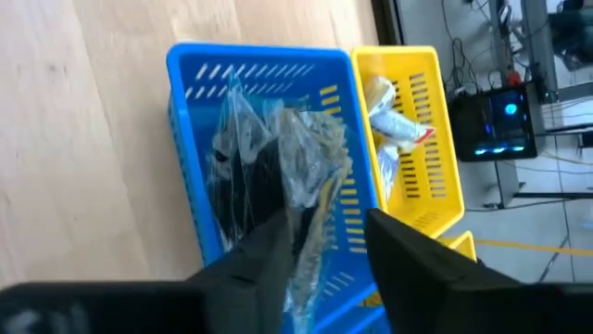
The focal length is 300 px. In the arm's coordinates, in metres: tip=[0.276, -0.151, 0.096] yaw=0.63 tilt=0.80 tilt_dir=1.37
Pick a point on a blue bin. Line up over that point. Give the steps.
Blue bin: pixel (291, 73)
Going straight down, the gripper lands at: (218, 215)
Offset right in the picture ≈ 0.024 m
Offset up in the picture ≈ 0.086 m
Picture right, in the arm's axes = (cos(yaw), sin(yaw)) = (cos(0.63), sin(0.63)) = (0.808, 0.589)
Picture up, in the arm's axes = (-sin(yaw), cos(yaw)) = (-0.589, 0.808)
Move = offset right × picture right + offset up × picture up = 0.024 × (0.808, 0.589) + 0.086 × (-0.589, 0.808) = (-0.031, 0.084) m
Goal = tip + move = (0.276, -0.151) + (-0.031, 0.084) = (0.245, -0.067) m
Distance to move = √((-0.031)² + 0.084²) = 0.090 m
Already lined up (within 0.02 m)? 0.090 ≥ 0.02, so no
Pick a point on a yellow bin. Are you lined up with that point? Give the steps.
Yellow bin: pixel (424, 204)
Going straight down, the gripper lands at: (218, 215)
Offset right in the picture ≈ 0.194 m
Offset up in the picture ≈ 0.010 m
Picture right, in the arm's axes = (cos(yaw), sin(yaw)) = (cos(0.63), sin(0.63)) = (0.808, 0.589)
Picture up, in the arm's axes = (-sin(yaw), cos(yaw)) = (-0.589, 0.808)
Move = offset right × picture right + offset up × picture up = 0.194 × (0.808, 0.589) + 0.010 × (-0.589, 0.808) = (0.151, 0.122) m
Goal = tip + move = (0.276, -0.151) + (0.151, 0.122) = (0.427, -0.029) m
Distance to move = √(0.151² + 0.122²) = 0.194 m
Lined up (within 0.02 m)? 0.194 ≥ 0.02, so no
